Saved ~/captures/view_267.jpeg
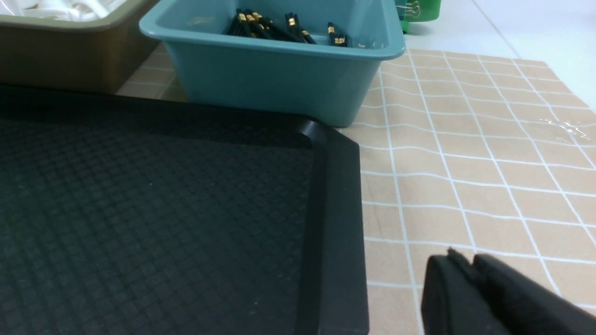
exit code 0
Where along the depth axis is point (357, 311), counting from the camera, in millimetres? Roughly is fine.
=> Looking through the camera, point (357, 311) is about 227 millimeters away.
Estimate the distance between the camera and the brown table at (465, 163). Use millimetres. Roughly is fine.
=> From the viewpoint of this photo, the brown table at (465, 163) is 397 millimeters away.
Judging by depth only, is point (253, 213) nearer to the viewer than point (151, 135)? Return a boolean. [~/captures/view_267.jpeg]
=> True
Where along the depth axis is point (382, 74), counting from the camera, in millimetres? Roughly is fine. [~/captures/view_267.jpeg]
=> Relative to the camera, point (382, 74) sits at a depth of 527 millimeters.
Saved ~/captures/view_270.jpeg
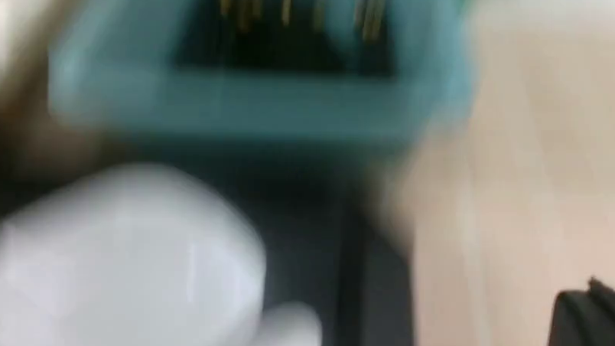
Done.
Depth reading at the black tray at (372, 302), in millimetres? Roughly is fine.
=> Relative to the camera, the black tray at (372, 302) sits at a depth of 346 millimeters.
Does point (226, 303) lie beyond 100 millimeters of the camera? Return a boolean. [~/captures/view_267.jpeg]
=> True
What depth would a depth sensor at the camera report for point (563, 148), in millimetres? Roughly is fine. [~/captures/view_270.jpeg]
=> In camera coordinates, point (563, 148) has a depth of 482 millimeters.
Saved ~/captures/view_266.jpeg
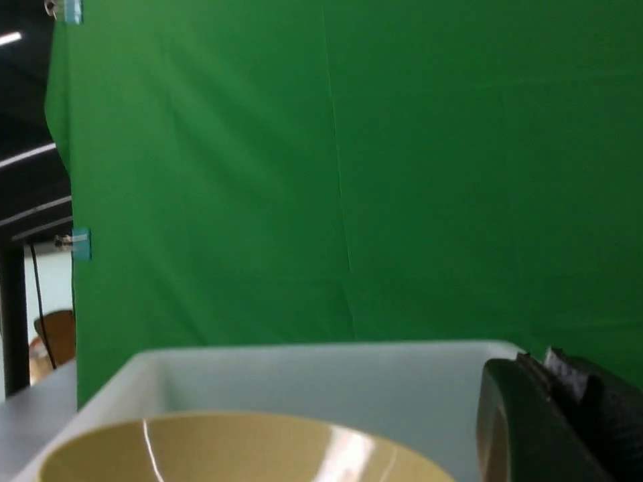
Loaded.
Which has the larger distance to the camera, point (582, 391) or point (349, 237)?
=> From the camera's viewpoint, the farther of point (582, 391) and point (349, 237) is point (349, 237).
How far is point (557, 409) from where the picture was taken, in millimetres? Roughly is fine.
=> The estimated depth of point (557, 409) from the camera is 95 millimeters.
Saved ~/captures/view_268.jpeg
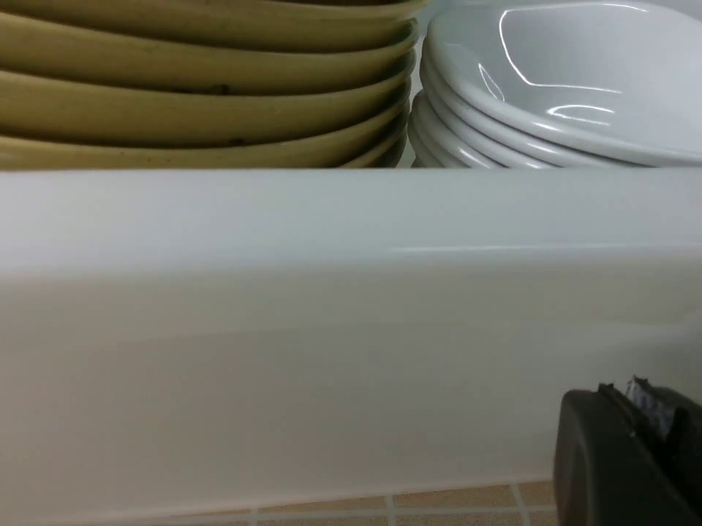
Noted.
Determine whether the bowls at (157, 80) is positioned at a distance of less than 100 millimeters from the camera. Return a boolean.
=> False
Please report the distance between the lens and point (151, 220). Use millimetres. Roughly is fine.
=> The distance between the camera and point (151, 220) comes out to 124 millimeters.
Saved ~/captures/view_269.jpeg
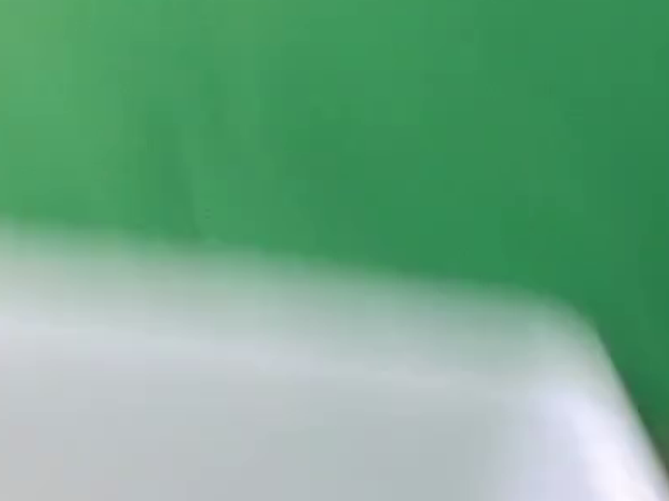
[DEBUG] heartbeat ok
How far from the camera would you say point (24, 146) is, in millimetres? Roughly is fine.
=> The distance between the camera and point (24, 146) comes out to 593 millimeters.
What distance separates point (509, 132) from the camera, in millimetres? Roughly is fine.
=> Point (509, 132) appears at a camera distance of 580 millimeters.
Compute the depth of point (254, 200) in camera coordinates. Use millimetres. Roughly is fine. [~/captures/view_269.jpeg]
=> Along the camera's viewing axis, point (254, 200) is 599 millimeters out.
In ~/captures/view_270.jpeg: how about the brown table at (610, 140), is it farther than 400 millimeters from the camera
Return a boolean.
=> True
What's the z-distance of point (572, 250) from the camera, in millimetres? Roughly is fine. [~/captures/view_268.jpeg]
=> The depth of point (572, 250) is 128 millimeters.
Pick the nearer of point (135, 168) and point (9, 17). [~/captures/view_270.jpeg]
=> Of point (135, 168) and point (9, 17), nearest the camera position is point (135, 168).
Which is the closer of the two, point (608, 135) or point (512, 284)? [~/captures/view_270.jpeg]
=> When point (608, 135) and point (512, 284) are compared by distance to the camera, the closer is point (512, 284).
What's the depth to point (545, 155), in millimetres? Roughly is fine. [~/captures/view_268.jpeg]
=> The picture puts point (545, 155) at a depth of 180 millimeters.
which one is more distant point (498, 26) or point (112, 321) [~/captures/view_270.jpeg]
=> Of point (498, 26) and point (112, 321), the more remote from the camera is point (498, 26).
